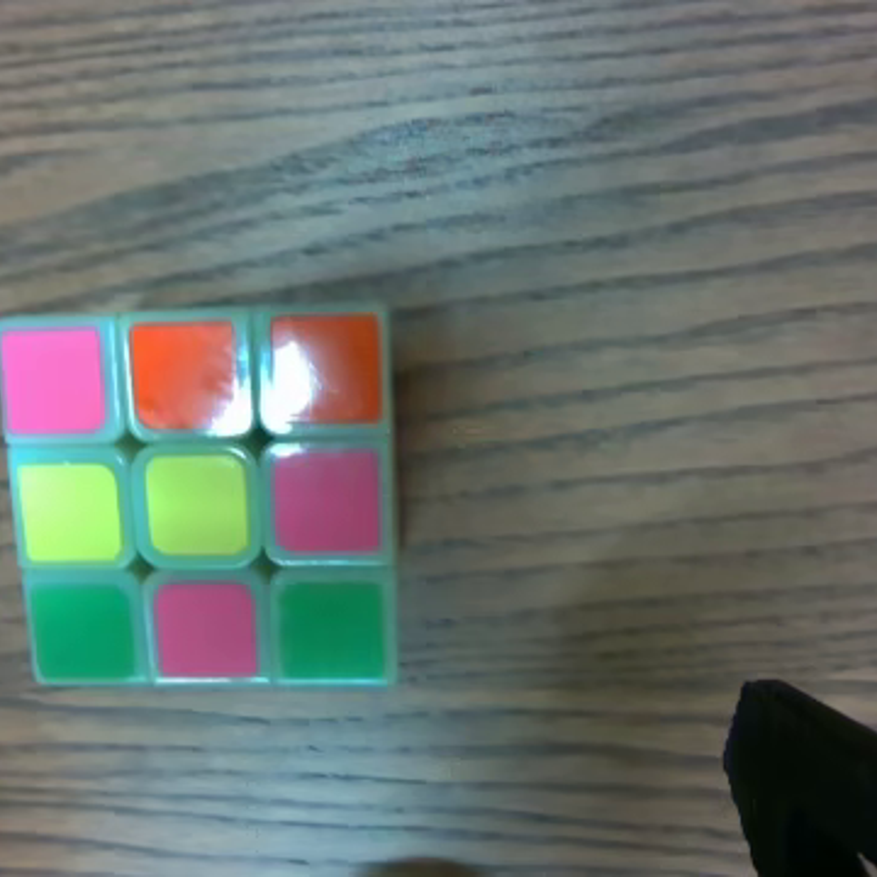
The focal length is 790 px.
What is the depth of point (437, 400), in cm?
16.2
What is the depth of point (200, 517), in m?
0.112
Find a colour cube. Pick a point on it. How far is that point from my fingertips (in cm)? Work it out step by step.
Where the fingertips would meet: pixel (339, 726), depth ≈ 9.5 cm
Colour cube: pixel (198, 417), depth ≈ 10.9 cm
Ahead = object depth − fingertip depth = 10.9 − 9.5 = 1.4 cm
Right of the fingertips ≈ -1.9 cm
Down from the fingertips ≈ -3.7 cm
Distance = √(ahead² + right² + down²) = √(1.4² + (-1.9)² + (-3.7)²) = 4.4 cm
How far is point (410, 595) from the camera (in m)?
0.170
